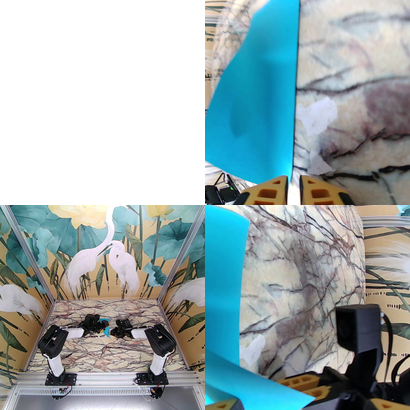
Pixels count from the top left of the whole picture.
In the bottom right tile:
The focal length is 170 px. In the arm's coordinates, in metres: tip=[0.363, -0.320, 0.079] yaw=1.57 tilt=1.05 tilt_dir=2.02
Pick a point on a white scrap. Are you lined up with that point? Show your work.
White scrap: pixel (253, 350)
Where the gripper would land if lowered straight down: (225, 376)
Offset right in the image ~ 0.033 m
Offset up in the image ~ 0.017 m
Image right, in the arm's axes = (cos(yaw), sin(yaw)) = (cos(1.57), sin(1.57)) = (0.001, 1.000)
Image up, in the arm's axes = (-sin(yaw), cos(yaw)) = (-1.000, 0.001)
Move = offset right * image right + offset up * image up = 0.033 * (0.001, 1.000) + 0.017 * (-1.000, 0.001) = (-0.017, 0.033) m
New position = tip + move = (0.363, -0.320) + (-0.017, 0.033) = (0.346, -0.287) m
Distance to move = sqrt((-0.017)**2 + 0.033**2) = 0.037 m
Lined up (within 0.02 m)? 0.037 >= 0.02, so no
